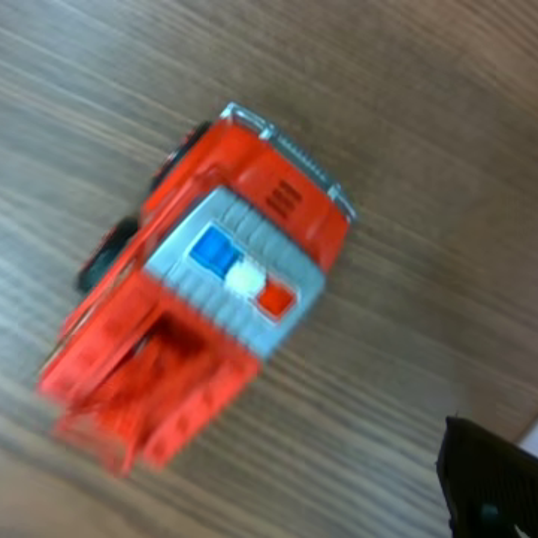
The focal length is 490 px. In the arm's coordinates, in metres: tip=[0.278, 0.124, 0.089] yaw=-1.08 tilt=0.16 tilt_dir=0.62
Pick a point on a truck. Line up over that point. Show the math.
Truck: pixel (209, 284)
Spot straight below the gripper: (209, 373)
Offset right in the picture ≈ 0.000 m
Offset up in the picture ≈ 0.023 m
Picture right, in the arm's axes = (cos(yaw), sin(yaw)) = (cos(-1.08), sin(-1.08)) = (0.471, -0.882)
Picture up, in the arm's axes = (-sin(yaw), cos(yaw)) = (0.882, 0.471)
Move = offset right · picture right + offset up · picture up = 0.000 · (0.471, -0.882) + 0.023 · (0.882, 0.471) = (0.020, 0.011) m
Goal = tip + move = (0.278, 0.124) + (0.020, 0.011) = (0.298, 0.135) m
Length of the move = √(0.020² + 0.011²) = 0.023 m
Lined up before moving (within 0.02 m)? 0.023 ≥ 0.02, so no
